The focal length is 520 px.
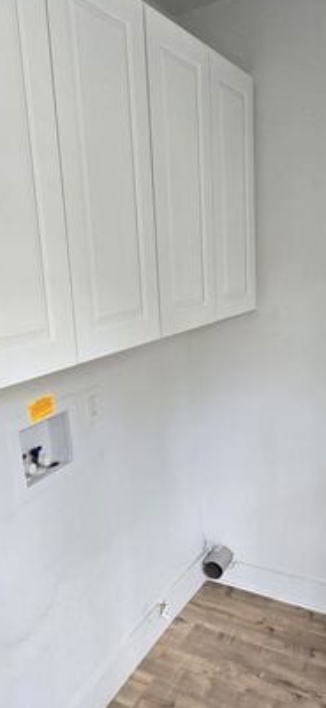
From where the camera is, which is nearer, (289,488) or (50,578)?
(50,578)

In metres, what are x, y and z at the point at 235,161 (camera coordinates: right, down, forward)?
(0.26, -0.69, 1.91)

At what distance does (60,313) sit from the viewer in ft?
3.82

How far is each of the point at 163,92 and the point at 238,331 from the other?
104 centimetres

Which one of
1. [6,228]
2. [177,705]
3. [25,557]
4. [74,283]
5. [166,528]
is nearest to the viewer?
[6,228]

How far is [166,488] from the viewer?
2177 millimetres

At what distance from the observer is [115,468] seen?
6.03 feet

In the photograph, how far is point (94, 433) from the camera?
1.73 metres

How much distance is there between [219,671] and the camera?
1.95 meters

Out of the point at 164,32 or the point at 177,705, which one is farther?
the point at 177,705

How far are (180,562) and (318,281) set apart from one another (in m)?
1.35

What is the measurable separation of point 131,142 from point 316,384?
1.22 meters

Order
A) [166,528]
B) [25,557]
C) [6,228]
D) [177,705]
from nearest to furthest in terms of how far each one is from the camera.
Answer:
[6,228]
[25,557]
[177,705]
[166,528]

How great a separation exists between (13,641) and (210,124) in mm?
1685

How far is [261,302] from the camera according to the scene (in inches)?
85.6

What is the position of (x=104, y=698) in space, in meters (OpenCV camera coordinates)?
(-0.20, 1.20, 1.80)

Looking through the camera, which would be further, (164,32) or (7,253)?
(164,32)

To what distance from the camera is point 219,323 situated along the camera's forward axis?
228 centimetres

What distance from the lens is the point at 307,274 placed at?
6.75 feet

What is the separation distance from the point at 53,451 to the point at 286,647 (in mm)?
1281

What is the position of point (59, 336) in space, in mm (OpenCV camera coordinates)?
(-232, -38, 1163)

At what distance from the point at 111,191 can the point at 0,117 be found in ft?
1.20

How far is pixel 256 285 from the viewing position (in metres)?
2.15
